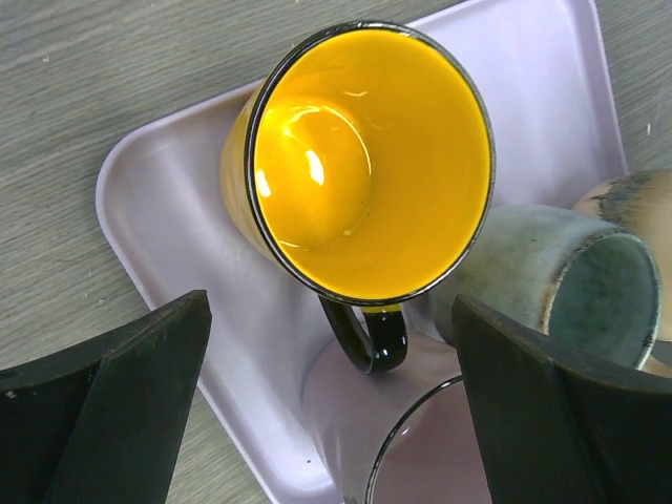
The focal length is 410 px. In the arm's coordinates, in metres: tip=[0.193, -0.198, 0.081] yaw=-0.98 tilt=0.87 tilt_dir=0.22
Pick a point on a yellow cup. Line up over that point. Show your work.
Yellow cup: pixel (366, 159)
Spot straight below the gripper: (330, 300)
Gap right in the image ≈ 0.040 m
Gap up in the image ≈ 0.059 m
Image right, in the arm's axes = (cos(yaw), sin(yaw)) = (cos(-0.98), sin(-0.98)) = (0.557, -0.830)
Image up, in the arm's axes = (-sin(yaw), cos(yaw)) = (0.830, 0.557)
Move = gap right × image right + gap up × image up = 0.040 × (0.557, -0.830) + 0.059 × (0.830, 0.557) = (0.071, 0.000) m
Target = tip + move = (0.193, -0.198) + (0.071, 0.000) = (0.264, -0.198) m
Length of the move = √(0.071² + 0.000²) = 0.071 m
Lined up before the move (within 0.02 m)? 0.071 ≥ 0.02, so no
